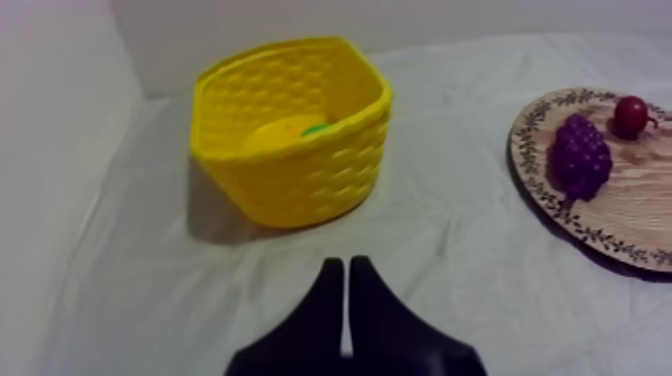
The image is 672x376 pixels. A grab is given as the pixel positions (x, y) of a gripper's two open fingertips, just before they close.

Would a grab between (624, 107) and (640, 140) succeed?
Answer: Yes

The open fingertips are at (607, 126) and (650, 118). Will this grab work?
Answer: Yes

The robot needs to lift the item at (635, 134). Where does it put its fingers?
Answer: [[606, 112], [651, 132]]

